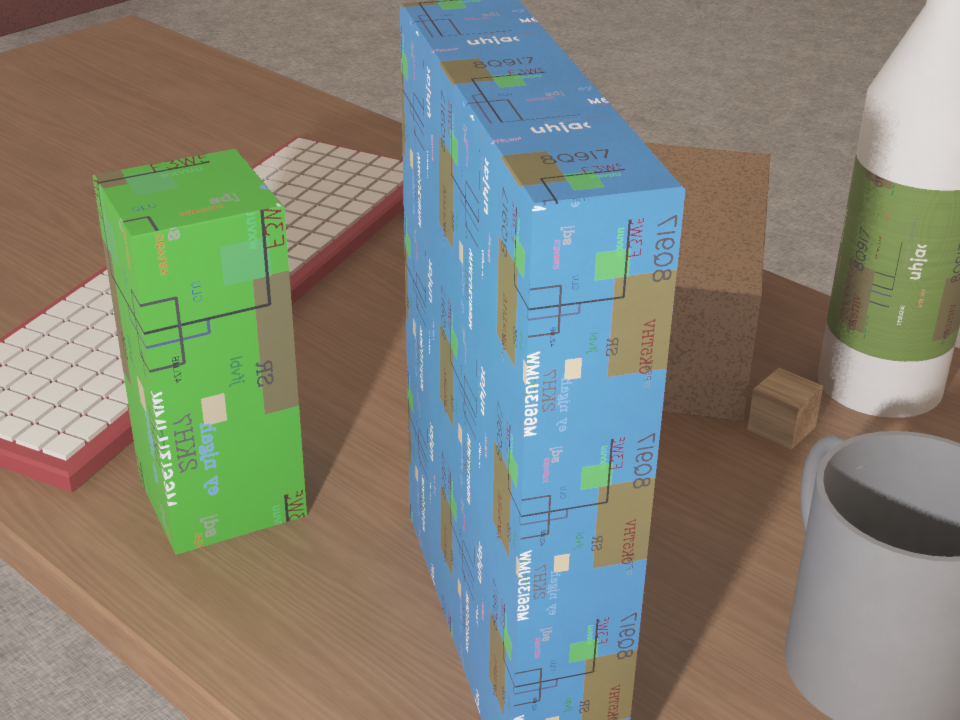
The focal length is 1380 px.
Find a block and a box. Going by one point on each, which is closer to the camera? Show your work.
Block: pixel (784, 408), depth ≈ 78.6 cm
Box: pixel (206, 343), depth ≈ 65.6 cm
Comparison: 65.6 < 78.6
Closer to the camera: box
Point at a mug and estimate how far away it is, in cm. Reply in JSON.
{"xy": [873, 592], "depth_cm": 57.9}
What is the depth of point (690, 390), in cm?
81.3
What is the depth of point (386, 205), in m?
1.016
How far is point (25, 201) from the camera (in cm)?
104.5
